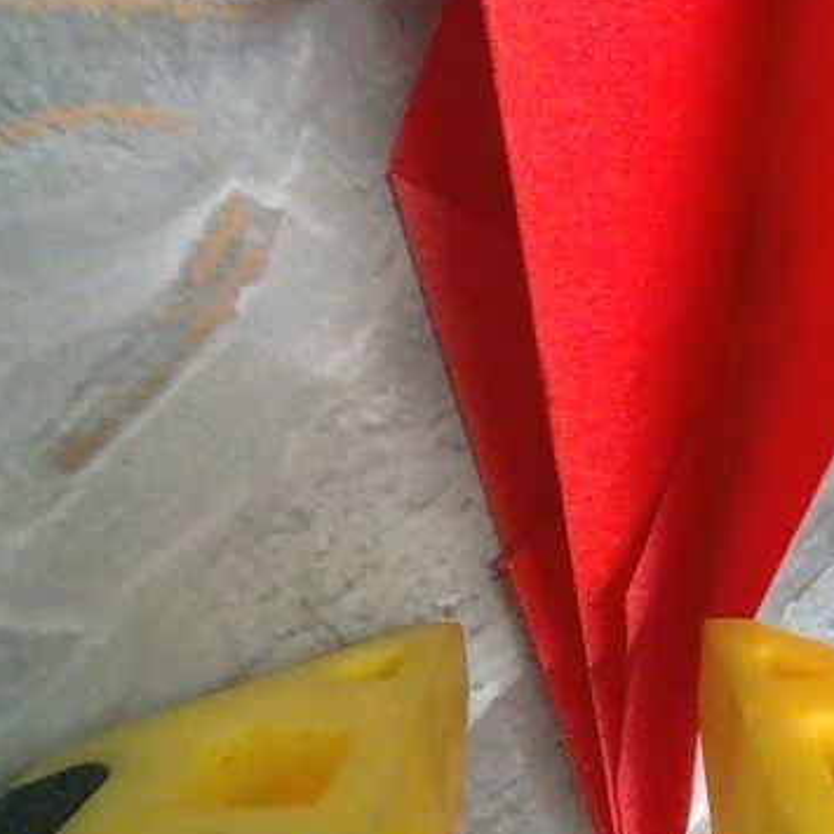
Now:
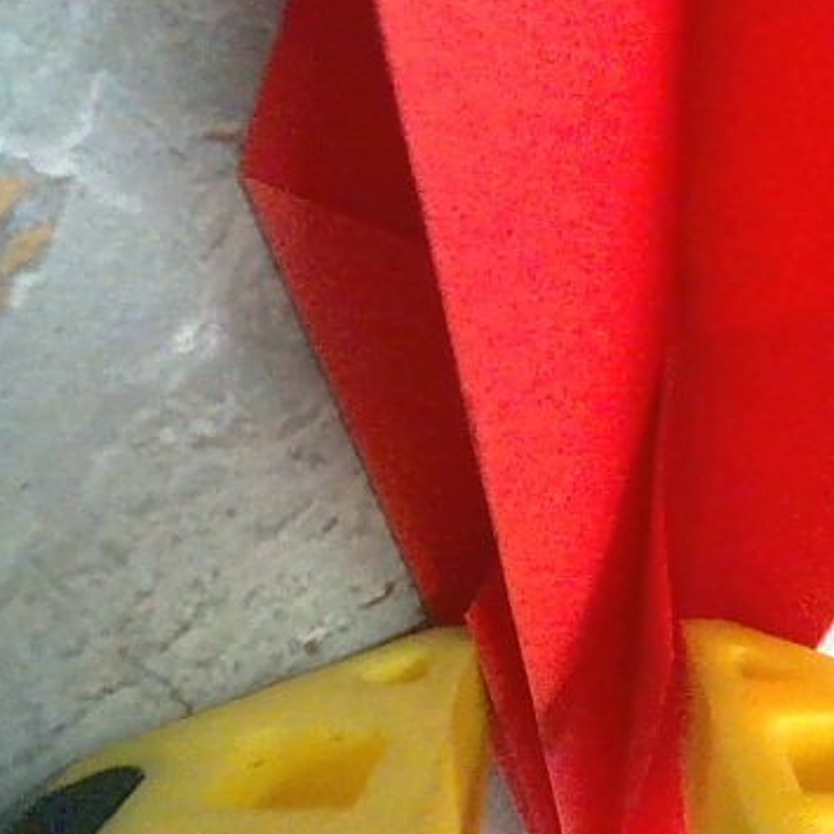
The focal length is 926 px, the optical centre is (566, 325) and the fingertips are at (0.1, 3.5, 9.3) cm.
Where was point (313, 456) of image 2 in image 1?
[455, 444]
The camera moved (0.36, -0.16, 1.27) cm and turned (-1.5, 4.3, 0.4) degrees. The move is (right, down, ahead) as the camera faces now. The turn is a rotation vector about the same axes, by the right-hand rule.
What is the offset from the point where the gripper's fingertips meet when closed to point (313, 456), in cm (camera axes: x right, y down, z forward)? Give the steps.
Match in image 1: (455, 444)
Lens distortion: small
With the camera's turn undone = (455, 444) rotated by (1.5, -4.3, -0.4) degrees = (385, 422)
Parallax in x = 385 − 313 = 72 px
Pixels from centre = 385 − 566 = -181 px
Depth = (focal length × move right − pixels from centre × move ahead) / parallax = (926 × 0.36 − (-181) × 1.27) / 72 = (333.36 − (-229.87)) / 72 = 563.23 / 72 = 7.8 cm
Right of the camera = (x − centre x) × depth / focal length = (313 − 566) × 7.8 / 926 = -2.1 cm
Down from the camera = (y − centre y) × depth / focal length = (456 − 325) × 7.8 / 926 = 1.1 cm
From the fingertips = (right, down, depth) − fingertips = (-2.1, 1.1, 7.8) − (0.1, 3.5, 9.3) = (-2.2, -2.4, -1.5) cm
Is that point where the fingertips would close? no
